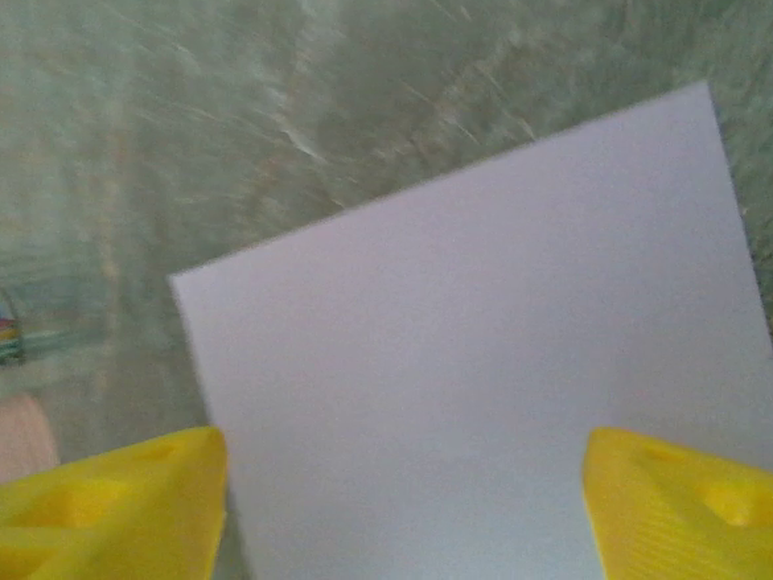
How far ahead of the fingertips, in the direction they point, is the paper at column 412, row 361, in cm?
4.0 centimeters
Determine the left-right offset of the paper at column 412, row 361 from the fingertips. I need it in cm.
right 0.2 centimeters
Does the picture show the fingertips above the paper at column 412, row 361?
no
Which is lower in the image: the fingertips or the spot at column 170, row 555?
the spot at column 170, row 555
